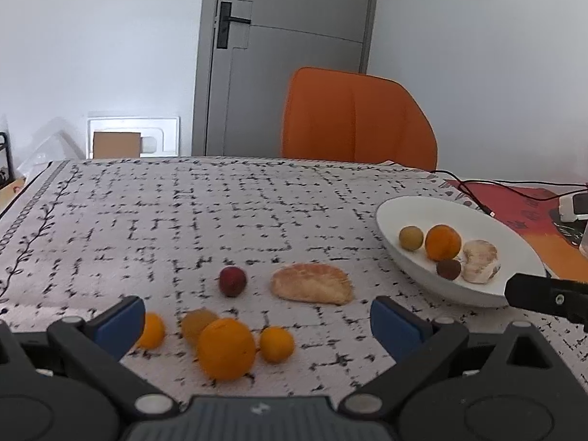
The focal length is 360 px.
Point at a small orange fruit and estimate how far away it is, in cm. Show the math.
Pixel: (227, 343)
Opposite edges: (196, 349), (255, 349)
Size in pixels = 255 - 196 = 59 px
Real size ≈ 3.6 cm
Depth = focal length × real size / size in pixels = 360 × 3.6 / 59 = 22.0 cm
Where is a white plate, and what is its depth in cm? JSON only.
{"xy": [397, 213], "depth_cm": 39.6}
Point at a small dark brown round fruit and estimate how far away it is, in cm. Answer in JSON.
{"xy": [445, 265], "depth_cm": 32.1}
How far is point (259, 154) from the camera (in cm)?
189.1
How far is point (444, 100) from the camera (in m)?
1.227
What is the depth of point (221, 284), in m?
0.284
